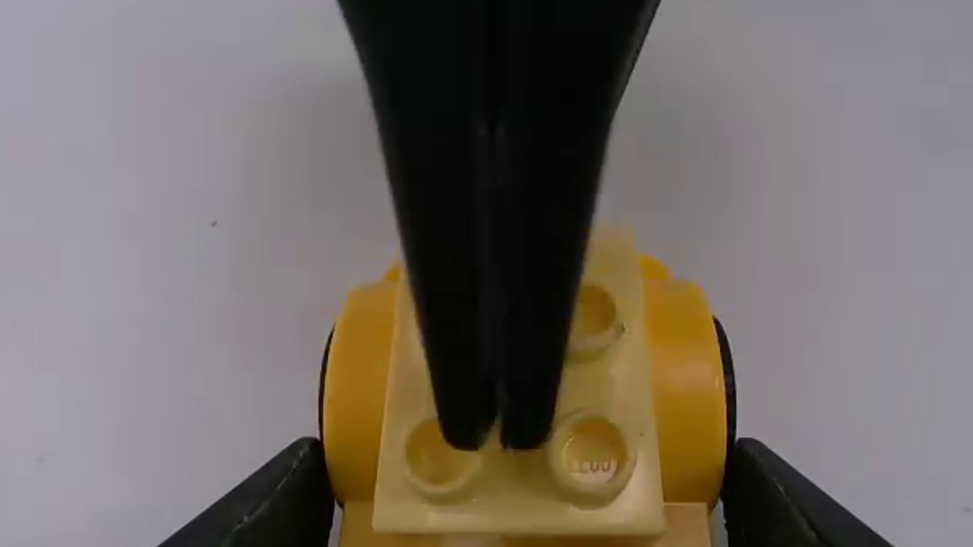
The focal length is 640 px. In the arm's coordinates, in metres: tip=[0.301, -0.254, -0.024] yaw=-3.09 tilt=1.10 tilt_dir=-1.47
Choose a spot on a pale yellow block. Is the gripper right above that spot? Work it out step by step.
Pale yellow block: at (515, 505)
Where the gripper would land: (521, 477)
Offset right in the picture: about 0.001 m
Offset up in the picture: about -0.010 m
Picture right, in the arm's axes = (cos(yaw), sin(yaw)) = (cos(-3.09), sin(-3.09)) = (-0.999, -0.052)
Picture up, in the arm's axes = (-sin(yaw), cos(yaw)) = (0.052, -0.999)
Move = offset right * picture right + offset up * picture up = 0.001 * (-0.999, -0.052) + (-0.010) * (0.052, -0.999) = (-0.002, 0.010) m
Target = tip + move = (0.301, -0.254) + (-0.002, 0.010) = (0.299, -0.244) m
Length of the move = sqrt((-0.002)^2 + 0.010^2) = 0.010 m
Lined up (within 0.02 m)? 0.010 < 0.02, so yes
